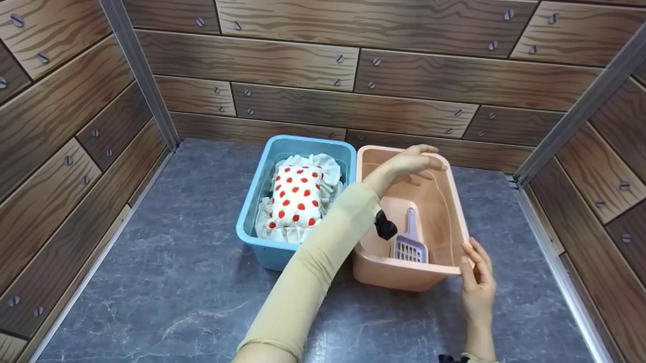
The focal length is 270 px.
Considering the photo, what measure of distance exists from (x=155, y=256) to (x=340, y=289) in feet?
1.50

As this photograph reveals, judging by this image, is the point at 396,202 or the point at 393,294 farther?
the point at 396,202

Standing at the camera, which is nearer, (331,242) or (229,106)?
(331,242)

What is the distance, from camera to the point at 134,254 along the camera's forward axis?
0.68 m

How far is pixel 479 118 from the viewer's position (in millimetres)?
791

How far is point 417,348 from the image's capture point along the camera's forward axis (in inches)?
22.21

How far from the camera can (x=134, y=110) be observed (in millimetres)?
786

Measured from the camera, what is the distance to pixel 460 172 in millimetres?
911

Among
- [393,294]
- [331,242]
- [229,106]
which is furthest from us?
[229,106]

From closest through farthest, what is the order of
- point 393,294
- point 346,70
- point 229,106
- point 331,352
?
1. point 331,352
2. point 393,294
3. point 346,70
4. point 229,106

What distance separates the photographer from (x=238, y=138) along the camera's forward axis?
0.95m

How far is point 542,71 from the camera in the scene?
2.240 ft

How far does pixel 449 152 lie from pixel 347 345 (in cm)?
65.1

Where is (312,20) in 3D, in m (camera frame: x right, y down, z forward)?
(-0.001, -0.366, 0.644)

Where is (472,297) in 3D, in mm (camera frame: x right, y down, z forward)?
(273, 208, 468)

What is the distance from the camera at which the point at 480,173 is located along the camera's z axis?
0.91 metres

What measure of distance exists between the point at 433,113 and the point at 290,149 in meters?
0.43

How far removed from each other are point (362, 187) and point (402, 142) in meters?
0.49

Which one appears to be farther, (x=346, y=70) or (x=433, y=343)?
(x=346, y=70)

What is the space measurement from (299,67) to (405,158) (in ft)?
1.38

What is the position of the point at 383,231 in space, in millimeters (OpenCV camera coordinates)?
(119, 94, 460)

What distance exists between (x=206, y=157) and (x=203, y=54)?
319 mm

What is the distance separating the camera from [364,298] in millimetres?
623
